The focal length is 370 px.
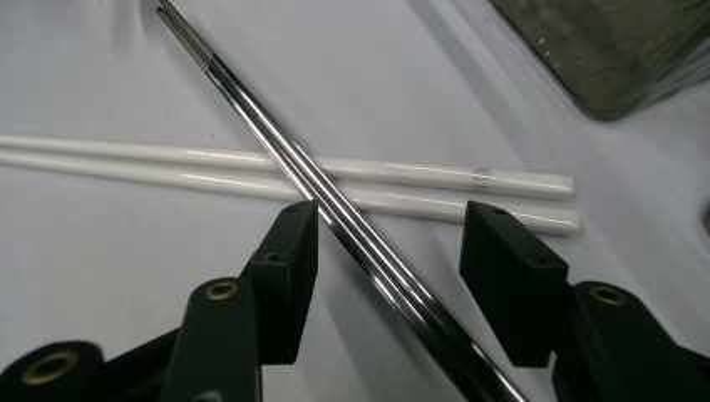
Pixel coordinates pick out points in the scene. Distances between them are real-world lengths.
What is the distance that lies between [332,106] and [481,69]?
0.204ft

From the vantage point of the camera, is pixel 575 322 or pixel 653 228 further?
pixel 653 228

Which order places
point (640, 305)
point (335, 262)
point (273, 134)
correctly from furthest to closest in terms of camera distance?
point (273, 134)
point (335, 262)
point (640, 305)

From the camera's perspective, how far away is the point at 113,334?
0.380 feet

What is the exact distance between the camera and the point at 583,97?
0.435 ft

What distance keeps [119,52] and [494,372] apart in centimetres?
19.1

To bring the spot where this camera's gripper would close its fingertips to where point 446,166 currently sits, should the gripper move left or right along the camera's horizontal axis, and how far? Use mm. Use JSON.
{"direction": "right", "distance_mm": 23}

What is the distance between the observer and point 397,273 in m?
0.098

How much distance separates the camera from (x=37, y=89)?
0.513 feet

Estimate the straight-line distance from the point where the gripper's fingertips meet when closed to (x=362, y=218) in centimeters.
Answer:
0.7

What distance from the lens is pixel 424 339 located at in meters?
0.097

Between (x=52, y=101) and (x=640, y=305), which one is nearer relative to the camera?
(x=640, y=305)

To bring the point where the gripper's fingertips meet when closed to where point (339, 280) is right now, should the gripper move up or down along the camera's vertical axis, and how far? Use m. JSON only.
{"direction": "down", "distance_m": 0.019}

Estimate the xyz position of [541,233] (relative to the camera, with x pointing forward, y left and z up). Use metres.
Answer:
(0.121, -0.063, -0.011)

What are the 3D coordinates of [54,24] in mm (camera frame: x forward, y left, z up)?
(171, 142, 84)

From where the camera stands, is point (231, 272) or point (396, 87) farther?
point (396, 87)

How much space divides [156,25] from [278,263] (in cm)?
15.7

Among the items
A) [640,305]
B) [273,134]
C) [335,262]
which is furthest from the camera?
[273,134]

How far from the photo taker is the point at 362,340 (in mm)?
111

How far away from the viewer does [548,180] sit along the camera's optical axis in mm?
123

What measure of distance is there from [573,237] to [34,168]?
20.1 cm

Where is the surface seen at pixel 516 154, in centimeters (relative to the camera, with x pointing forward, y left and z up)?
(13.2, -5.9, 1.7)

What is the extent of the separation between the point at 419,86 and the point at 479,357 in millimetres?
102

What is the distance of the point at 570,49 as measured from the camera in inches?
5.06

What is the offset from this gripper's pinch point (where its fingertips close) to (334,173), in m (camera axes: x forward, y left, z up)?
(0.020, 0.016, 0.017)

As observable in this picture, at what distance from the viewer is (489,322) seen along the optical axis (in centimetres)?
7.9

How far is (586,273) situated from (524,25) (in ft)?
0.321
